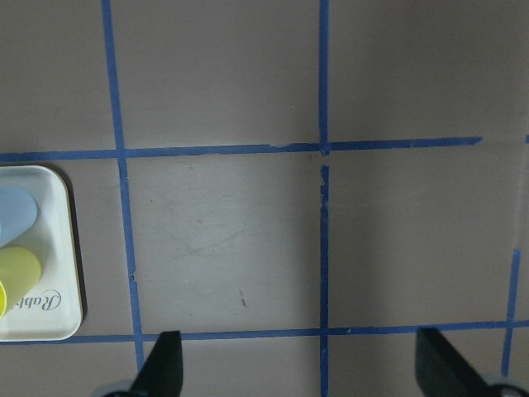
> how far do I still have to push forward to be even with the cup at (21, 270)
27.8 centimeters
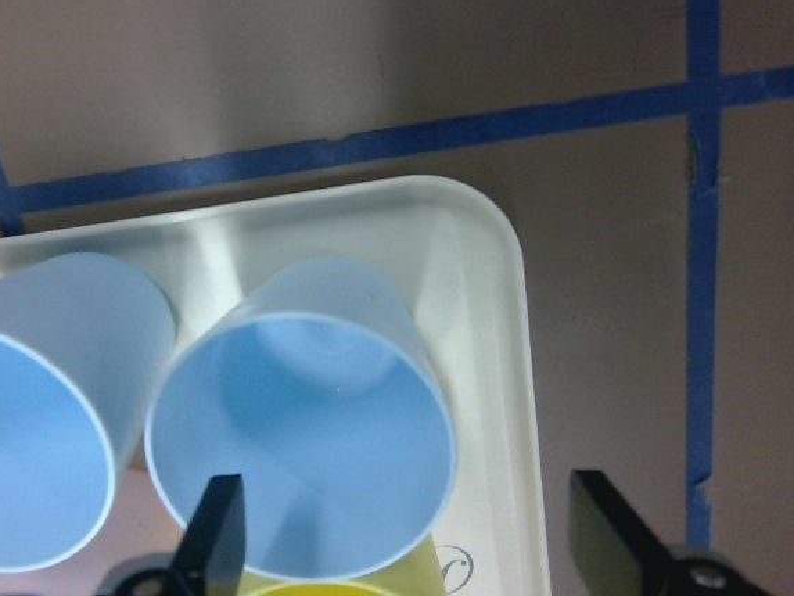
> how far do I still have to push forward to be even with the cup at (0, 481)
2.7 centimeters
